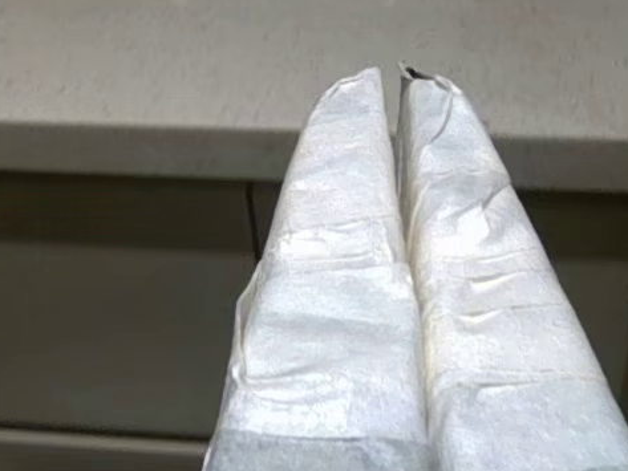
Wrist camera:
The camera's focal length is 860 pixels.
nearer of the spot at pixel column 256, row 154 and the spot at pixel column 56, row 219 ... spot at pixel column 256, row 154
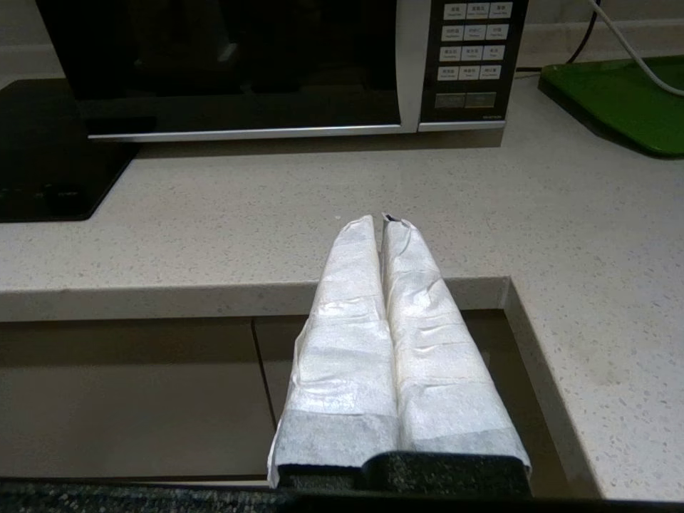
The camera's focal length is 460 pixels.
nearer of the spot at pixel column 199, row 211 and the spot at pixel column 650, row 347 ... spot at pixel column 650, row 347
